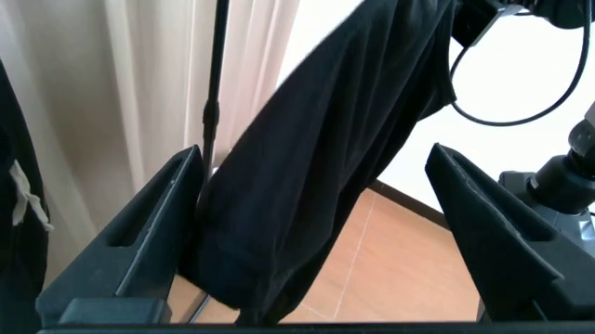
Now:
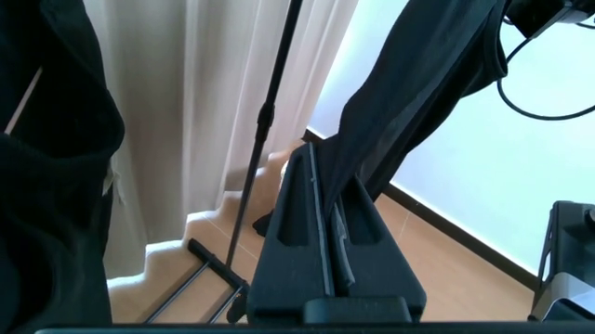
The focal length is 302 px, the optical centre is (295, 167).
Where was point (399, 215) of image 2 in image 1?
[367, 198]
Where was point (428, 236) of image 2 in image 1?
[395, 214]
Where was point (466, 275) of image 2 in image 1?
[433, 247]
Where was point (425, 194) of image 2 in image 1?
[389, 174]
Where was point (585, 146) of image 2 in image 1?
[527, 115]
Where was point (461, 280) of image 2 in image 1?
[429, 253]
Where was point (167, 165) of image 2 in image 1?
[115, 174]
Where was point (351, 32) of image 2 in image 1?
[301, 18]
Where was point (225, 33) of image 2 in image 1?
[159, 27]
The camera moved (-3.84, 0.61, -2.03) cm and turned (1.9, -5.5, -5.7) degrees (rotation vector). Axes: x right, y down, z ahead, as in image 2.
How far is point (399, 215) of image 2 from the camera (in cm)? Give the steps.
Match in image 1: (367, 198)
Lens distortion: small
Corrected for the turn = (367, 198) rotated by (-1.9, 5.5, 5.7) degrees = (395, 218)
Disparity in x = 395 - 399 = -4 px, too small to triangulate
Estimated depth ≈ 168.6 cm
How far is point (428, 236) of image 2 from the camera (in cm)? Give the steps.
Match in image 1: (395, 214)
Lens distortion: small
Corrected for the turn = (395, 214) rotated by (-1.9, 5.5, 5.7) degrees = (423, 238)
Disparity in x = 423 - 428 = -5 px, too small to triangulate
Estimated depth ≈ 162.2 cm
